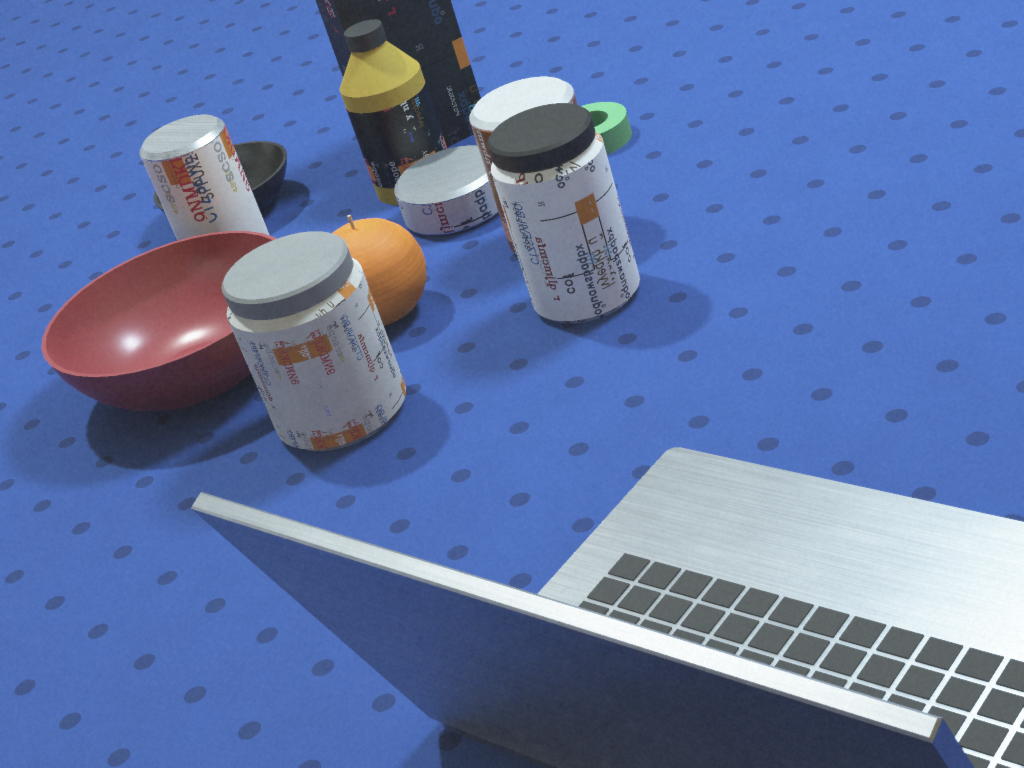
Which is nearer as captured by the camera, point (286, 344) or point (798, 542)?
point (798, 542)

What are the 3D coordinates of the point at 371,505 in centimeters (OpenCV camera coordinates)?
(-8.3, 7.2, 97.1)

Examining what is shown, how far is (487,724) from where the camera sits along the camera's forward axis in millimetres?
742

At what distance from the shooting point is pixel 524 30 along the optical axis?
60.55 inches

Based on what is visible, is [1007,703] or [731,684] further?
[1007,703]

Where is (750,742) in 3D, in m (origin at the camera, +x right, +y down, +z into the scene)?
(0.080, 0.120, 0.551)

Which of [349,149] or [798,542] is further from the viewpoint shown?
[349,149]

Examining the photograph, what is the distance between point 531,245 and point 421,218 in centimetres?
20.0

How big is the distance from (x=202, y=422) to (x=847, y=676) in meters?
0.52

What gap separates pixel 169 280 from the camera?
1208 mm

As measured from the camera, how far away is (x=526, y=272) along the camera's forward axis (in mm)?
1070

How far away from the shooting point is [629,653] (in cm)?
53.0

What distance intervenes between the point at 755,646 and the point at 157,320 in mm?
596

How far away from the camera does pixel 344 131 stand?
1455 millimetres

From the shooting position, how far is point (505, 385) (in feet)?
3.41

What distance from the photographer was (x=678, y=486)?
2.907 ft

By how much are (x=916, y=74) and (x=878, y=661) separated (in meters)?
0.63

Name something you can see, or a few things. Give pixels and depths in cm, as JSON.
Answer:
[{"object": "jar", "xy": [563, 212], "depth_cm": 102.5}]
